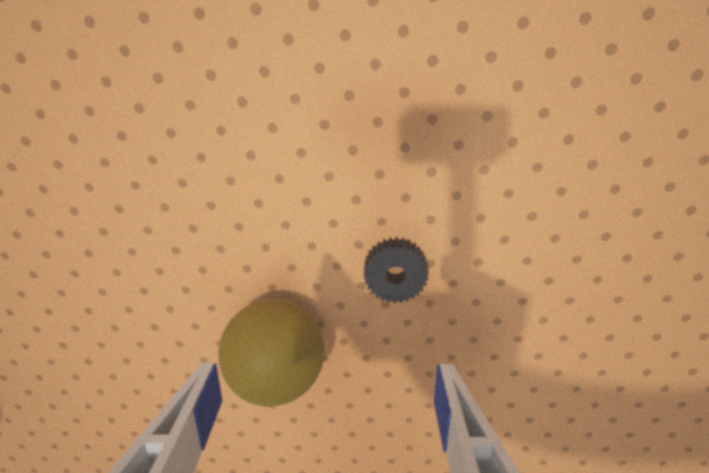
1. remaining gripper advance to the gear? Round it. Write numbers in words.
Fourteen centimetres.
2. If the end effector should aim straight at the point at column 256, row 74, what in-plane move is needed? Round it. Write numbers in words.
Five centimetres left / eight centimetres up.
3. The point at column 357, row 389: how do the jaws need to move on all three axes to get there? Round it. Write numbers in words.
One centimetre right / fifteen centimetres down / fifteen centimetres forward.
